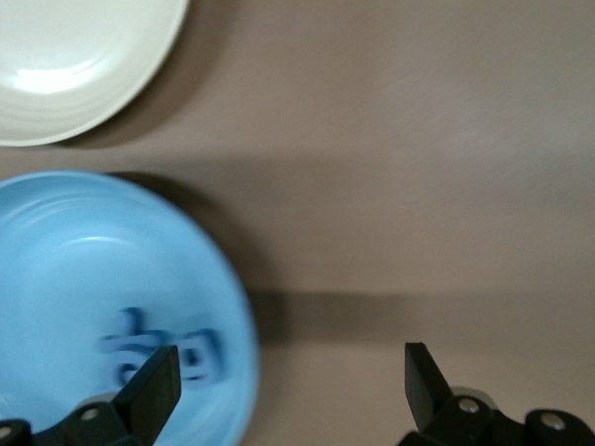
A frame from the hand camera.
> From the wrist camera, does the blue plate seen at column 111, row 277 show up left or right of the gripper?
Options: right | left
left
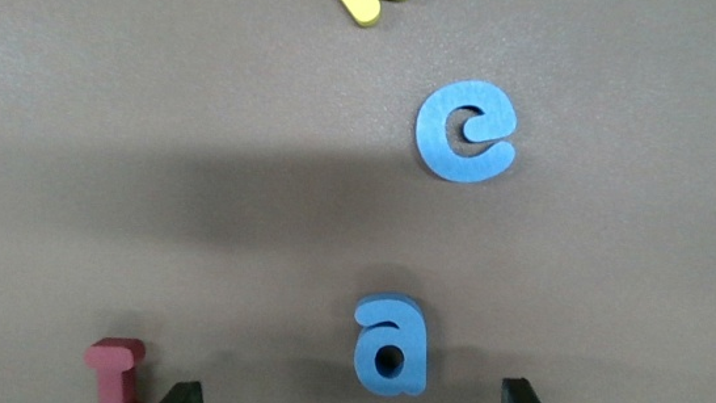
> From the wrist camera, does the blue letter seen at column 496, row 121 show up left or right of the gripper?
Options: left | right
right
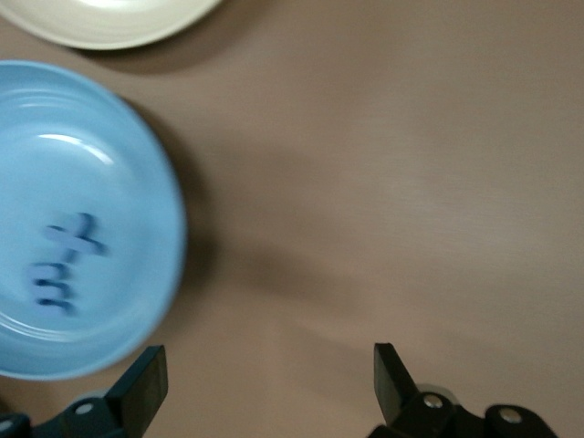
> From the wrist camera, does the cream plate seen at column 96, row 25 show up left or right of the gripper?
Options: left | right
left
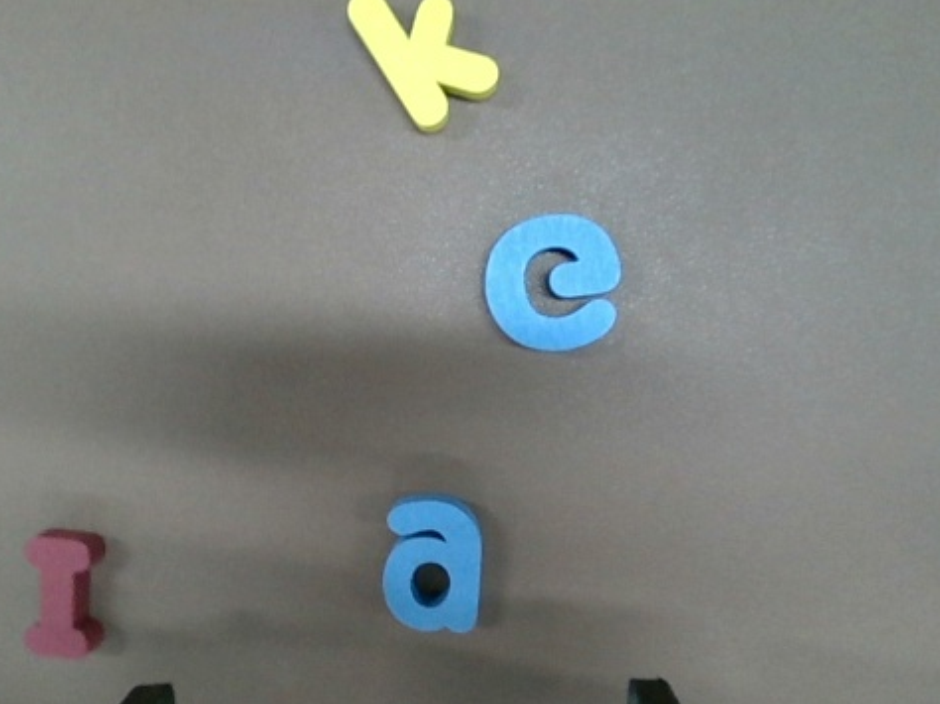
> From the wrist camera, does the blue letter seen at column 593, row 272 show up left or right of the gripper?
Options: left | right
right
